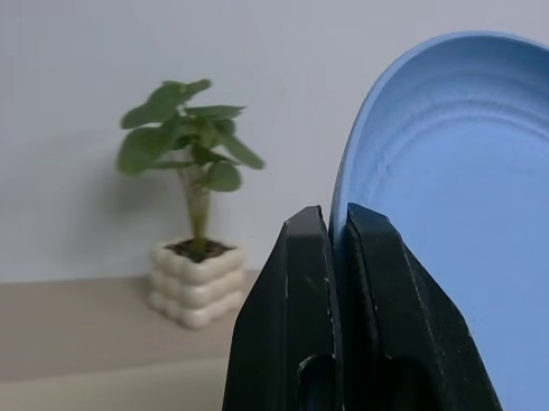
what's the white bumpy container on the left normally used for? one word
Planting

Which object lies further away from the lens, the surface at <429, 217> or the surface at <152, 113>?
surface at <152, 113>

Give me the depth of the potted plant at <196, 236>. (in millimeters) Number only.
535

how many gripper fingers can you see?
Two black gripper fingers are visible.

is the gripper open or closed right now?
It's closed on the rim of a blue dish.

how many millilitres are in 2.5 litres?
There are 2500 millilitres in 2.5 litres.

